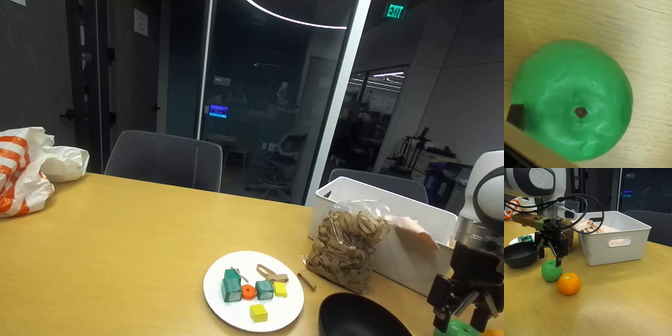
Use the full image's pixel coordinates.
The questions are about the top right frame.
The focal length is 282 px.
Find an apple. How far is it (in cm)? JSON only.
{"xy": [572, 89], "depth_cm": 15.6}
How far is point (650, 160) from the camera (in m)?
0.240
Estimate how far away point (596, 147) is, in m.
0.163
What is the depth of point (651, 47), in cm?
22.6
